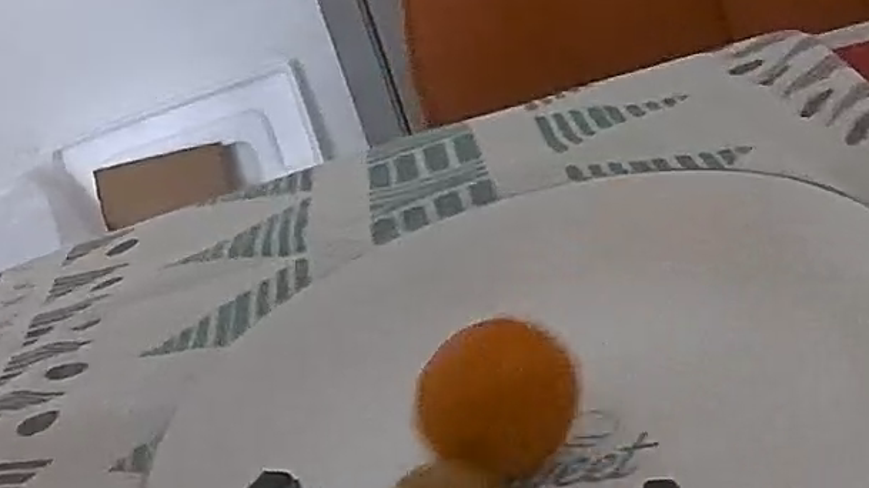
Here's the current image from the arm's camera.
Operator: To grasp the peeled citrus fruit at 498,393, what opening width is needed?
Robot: 1.6 inches.
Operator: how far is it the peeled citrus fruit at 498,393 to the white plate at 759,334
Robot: 2.9 inches.
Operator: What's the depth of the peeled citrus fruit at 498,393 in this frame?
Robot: 10.4 inches.
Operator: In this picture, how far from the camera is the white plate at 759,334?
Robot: 11.0 inches.
